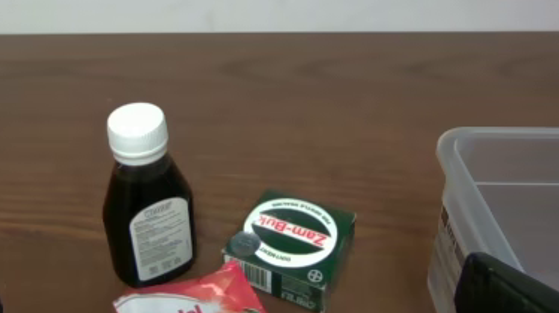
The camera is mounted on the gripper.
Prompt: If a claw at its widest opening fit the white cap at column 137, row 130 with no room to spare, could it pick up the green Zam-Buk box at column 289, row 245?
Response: No.

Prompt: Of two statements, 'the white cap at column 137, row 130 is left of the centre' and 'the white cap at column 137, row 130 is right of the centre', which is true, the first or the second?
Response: The first.

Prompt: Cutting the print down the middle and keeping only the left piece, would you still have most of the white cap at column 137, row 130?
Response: Yes.

